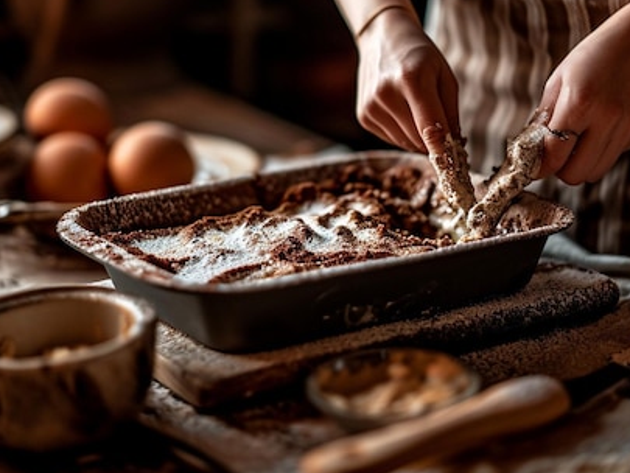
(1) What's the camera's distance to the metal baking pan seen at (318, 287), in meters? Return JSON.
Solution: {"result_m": 1.095}
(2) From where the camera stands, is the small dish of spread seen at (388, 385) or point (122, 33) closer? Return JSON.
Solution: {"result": "small dish of spread seen at (388, 385)"}
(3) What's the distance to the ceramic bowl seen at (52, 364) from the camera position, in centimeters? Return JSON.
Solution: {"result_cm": 101.3}
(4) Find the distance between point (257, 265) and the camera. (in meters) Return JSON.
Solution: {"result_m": 1.152}
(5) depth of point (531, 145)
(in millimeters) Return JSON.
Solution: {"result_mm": 1208}
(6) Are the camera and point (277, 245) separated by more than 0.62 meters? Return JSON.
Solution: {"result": true}
